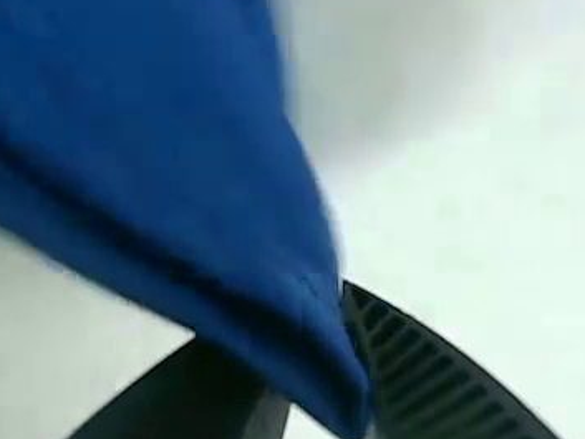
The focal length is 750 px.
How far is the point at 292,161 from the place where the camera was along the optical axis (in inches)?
5.77

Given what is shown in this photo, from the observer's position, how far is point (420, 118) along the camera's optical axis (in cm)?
14.5

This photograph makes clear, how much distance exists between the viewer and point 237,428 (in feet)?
0.321

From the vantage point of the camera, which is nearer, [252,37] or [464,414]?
[464,414]

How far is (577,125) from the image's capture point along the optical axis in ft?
0.474

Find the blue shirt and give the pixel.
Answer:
(40,45)

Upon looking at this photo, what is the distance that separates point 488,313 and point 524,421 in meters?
0.069

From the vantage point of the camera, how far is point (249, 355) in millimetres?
114

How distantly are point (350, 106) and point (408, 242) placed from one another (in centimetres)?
3.2

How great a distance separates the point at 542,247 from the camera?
0.155 meters

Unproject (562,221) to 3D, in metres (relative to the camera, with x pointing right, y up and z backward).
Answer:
(0.057, 0.000, -0.152)

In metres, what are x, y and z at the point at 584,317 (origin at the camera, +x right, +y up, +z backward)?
(0.064, -0.022, -0.160)

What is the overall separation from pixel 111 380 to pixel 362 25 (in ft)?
0.307

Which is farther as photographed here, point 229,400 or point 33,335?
point 33,335

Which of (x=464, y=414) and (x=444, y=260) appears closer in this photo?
(x=464, y=414)

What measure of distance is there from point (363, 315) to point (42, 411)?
0.087 metres

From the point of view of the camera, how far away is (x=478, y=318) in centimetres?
16.1

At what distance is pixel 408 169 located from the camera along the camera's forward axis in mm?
150
